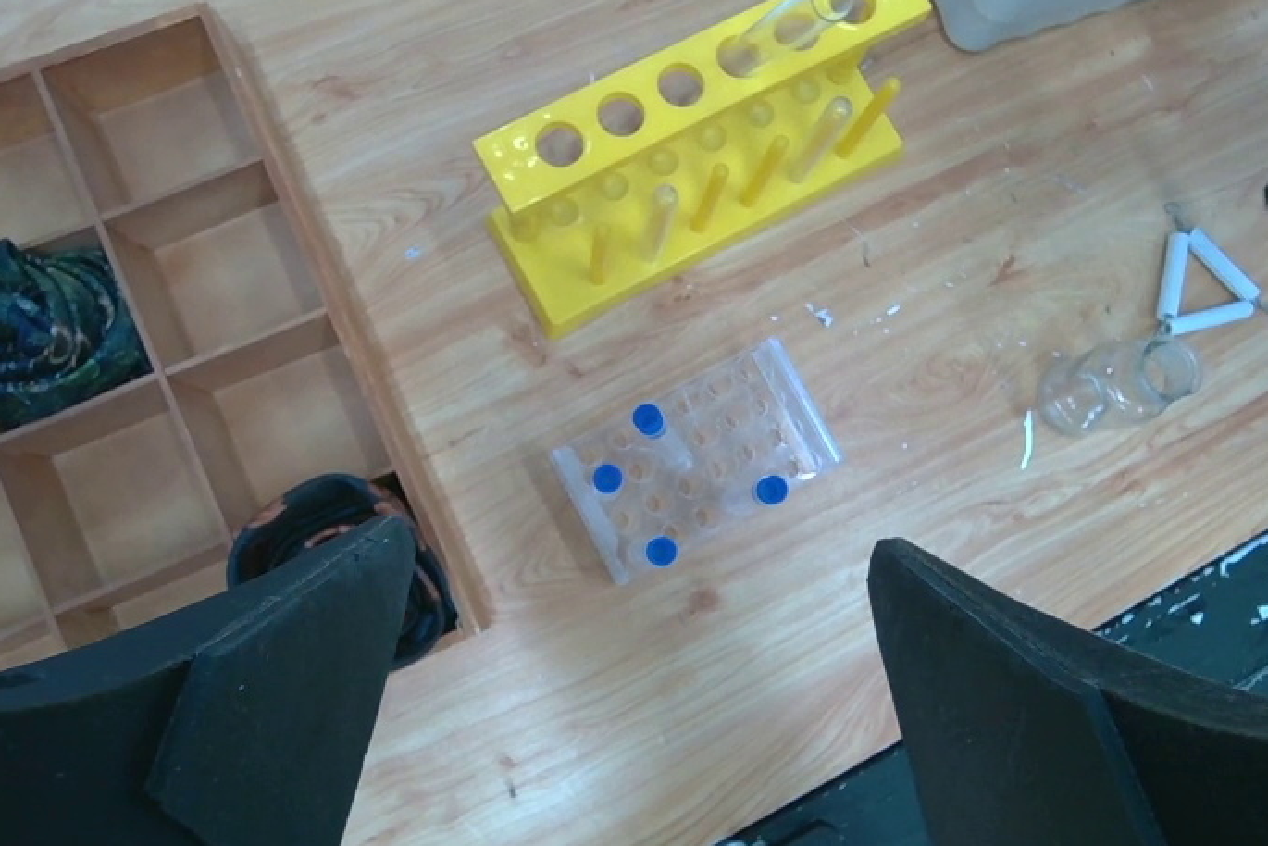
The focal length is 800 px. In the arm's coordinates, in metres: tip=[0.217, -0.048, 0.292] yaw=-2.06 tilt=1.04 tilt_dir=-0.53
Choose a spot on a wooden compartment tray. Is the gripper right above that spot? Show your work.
Wooden compartment tray: at (50, 537)
Spot straight below the gripper: (606, 563)
Error right in the image ≈ -0.266 m
Error up in the image ≈ 0.007 m
Image right, in the arm's axes = (cos(yaw), sin(yaw)) = (cos(-2.06), sin(-2.06)) = (-0.470, -0.883)
Image up, in the arm's axes = (-sin(yaw), cos(yaw)) = (0.883, -0.470)
Move = error right × image right + error up × image up = -0.266 × (-0.470, -0.883) + 0.007 × (0.883, -0.470) = (0.131, 0.232) m
New position = tip + move = (0.217, -0.048) + (0.131, 0.232) = (0.348, 0.184) m
Length of the move = √(0.131² + 0.232²) = 0.266 m
Lined up (within 0.02 m)? 0.266 ≥ 0.02, so no
